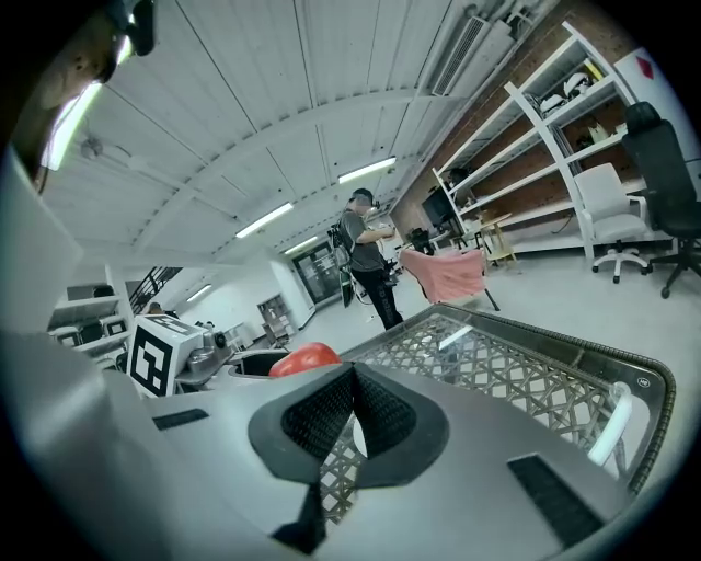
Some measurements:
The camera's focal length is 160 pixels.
- Taking depth into account, what's the distance between pixel (314, 265) and pixel (308, 150)? Round it. Tell me briefly.
- Somewhere around 3.5 meters.
- Tell me how far into the scene pixel (429, 152) sits, measured from the camera. Round it. Tell me briefly.
- About 3.2 meters.
- Could you estimate how far pixel (357, 312) is from the camera? Round it. Tell me briefly.
- 3.8 meters or so.
- Pixel (403, 207) to pixel (429, 152), how far? Round it. Tell me briefly.
- Around 2.2 meters, point to point.
- What's the depth to pixel (374, 182)? Round it. Answer in a sentence.
- I'd estimate 4.1 meters.
- Which has the larger depth value, pixel (308, 150) or pixel (403, 207)? Answer in a sentence.
- It would be pixel (403, 207).
- Pixel (374, 182) is how far from pixel (288, 180)? Round it. Tell me briefly.
- Just about 2.4 meters.
- So how far away from us is pixel (314, 265) in this picture? Round it. Answer in a sentence.
- That's 5.2 meters.
